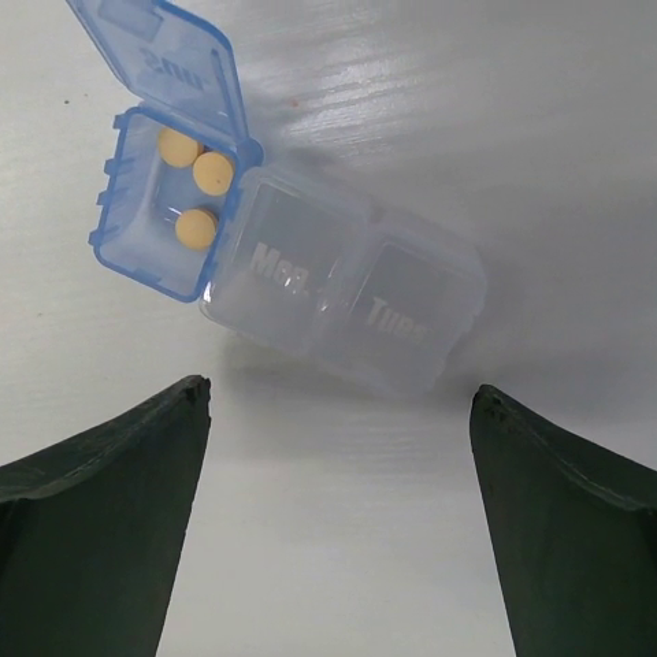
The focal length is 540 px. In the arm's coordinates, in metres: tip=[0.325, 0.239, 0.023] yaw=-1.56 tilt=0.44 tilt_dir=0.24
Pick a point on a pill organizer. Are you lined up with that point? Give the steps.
Pill organizer: pixel (331, 277)
Where the gripper would land: (340, 379)
Gap right in the image ≈ 0.000 m
Gap up in the image ≈ 0.039 m
Image right, in the arm's axes = (cos(yaw), sin(yaw)) = (cos(-1.56), sin(-1.56)) = (0.011, -1.000)
Image up, in the arm's axes = (-sin(yaw), cos(yaw)) = (1.000, 0.011)
Move = gap right × image right + gap up × image up = 0.000 × (0.011, -1.000) + 0.039 × (1.000, 0.011) = (0.039, 0.000) m
Target = tip + move = (0.325, 0.239) + (0.039, 0.000) = (0.364, 0.239) m
Distance to move = √(0.039² + 0.000²) = 0.039 m
Lined up (within 0.02 m)? 0.039 ≥ 0.02, so no
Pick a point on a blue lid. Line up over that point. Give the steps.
Blue lid: pixel (167, 54)
Where the gripper would land: (340, 379)
Gap right in the image ≈ -0.021 m
Gap up in the image ≈ 0.083 m
Image right, in the arm's axes = (cos(yaw), sin(yaw)) = (cos(-1.56), sin(-1.56)) = (0.011, -1.000)
Image up, in the arm's axes = (-sin(yaw), cos(yaw)) = (1.000, 0.011)
Move = gap right × image right + gap up × image up = -0.021 × (0.011, -1.000) + 0.083 × (1.000, 0.011) = (0.083, 0.022) m
Target = tip + move = (0.325, 0.239) + (0.083, 0.022) = (0.408, 0.261) m
Distance to move = √(0.083² + 0.022²) = 0.086 m
Lined up already (within 0.02 m)? 0.086 ≥ 0.02, so no
